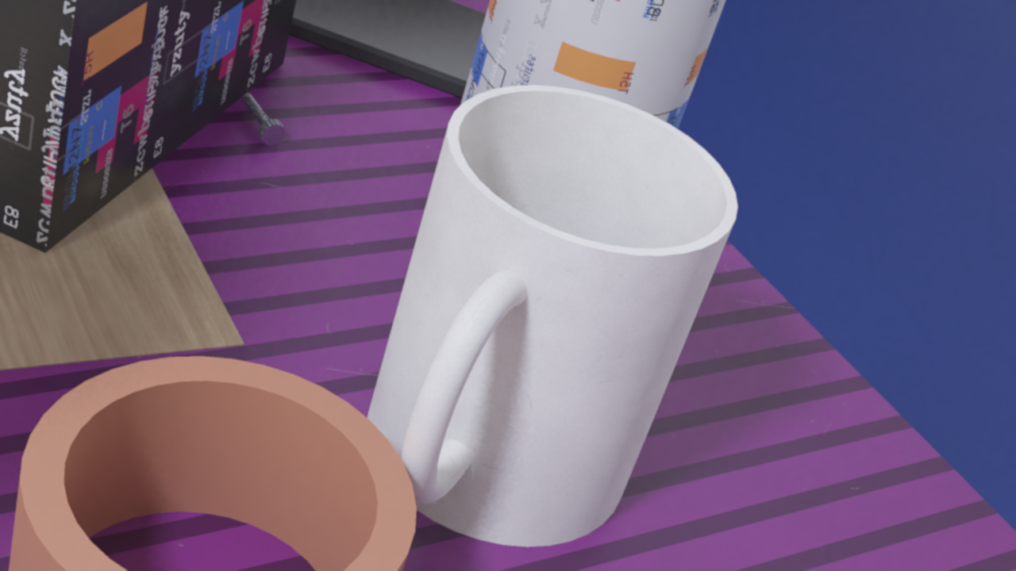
1. Q: distance between the bolt at pixel <267, 126> and the spot at <480, 510>?
205 mm
2. Which has the larger depth value, the mug at pixel <554, 305> or the spot at <362, 408>?
the spot at <362, 408>
3. Distance, the spot at <929, 382> to the mug at pixel <554, 305>?
1842 mm
4. depth from camera for the spot at <382, 7>
713 mm
